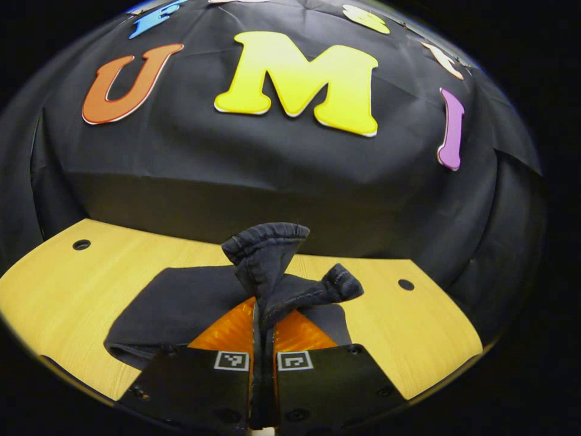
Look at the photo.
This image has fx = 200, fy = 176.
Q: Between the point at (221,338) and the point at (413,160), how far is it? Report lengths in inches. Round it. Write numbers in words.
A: twenty inches
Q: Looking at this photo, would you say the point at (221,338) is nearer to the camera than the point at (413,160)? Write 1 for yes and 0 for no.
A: 1
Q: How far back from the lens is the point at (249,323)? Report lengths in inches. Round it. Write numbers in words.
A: four inches
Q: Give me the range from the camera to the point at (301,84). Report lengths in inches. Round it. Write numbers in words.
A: twelve inches
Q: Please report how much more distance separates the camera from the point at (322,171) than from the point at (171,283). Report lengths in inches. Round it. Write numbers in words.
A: six inches
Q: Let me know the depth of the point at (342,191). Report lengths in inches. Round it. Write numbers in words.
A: sixteen inches
